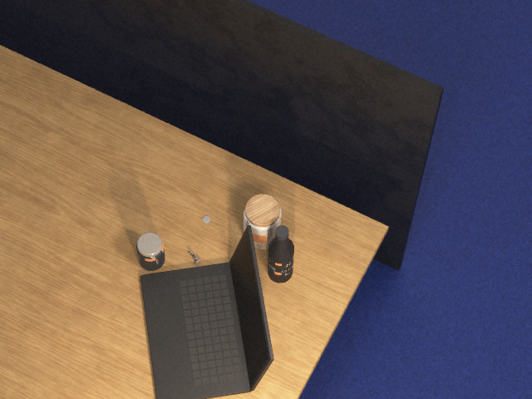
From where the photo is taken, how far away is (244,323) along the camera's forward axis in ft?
10.817

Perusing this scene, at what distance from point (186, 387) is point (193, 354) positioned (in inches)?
3.20

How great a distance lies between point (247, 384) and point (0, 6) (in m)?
1.328

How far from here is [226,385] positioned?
129.09 inches

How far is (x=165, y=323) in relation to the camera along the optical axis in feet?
10.967

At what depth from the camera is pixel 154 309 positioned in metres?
3.358

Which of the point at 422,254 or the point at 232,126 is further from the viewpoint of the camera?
the point at 422,254

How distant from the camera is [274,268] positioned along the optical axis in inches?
131.12

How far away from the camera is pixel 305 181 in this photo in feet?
12.793

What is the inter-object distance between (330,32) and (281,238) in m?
1.389

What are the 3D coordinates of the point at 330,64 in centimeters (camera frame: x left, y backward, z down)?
(-14.9, -331.3, -31.3)

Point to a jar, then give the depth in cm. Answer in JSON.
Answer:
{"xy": [262, 219], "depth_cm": 332.2}

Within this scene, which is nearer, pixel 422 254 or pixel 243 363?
pixel 243 363

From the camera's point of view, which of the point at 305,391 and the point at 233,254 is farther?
the point at 305,391

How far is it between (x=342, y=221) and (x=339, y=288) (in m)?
0.177

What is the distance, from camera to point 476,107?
4332mm

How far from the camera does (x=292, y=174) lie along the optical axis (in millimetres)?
3905

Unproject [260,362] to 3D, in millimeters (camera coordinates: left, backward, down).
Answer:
(12, -3181, 363)
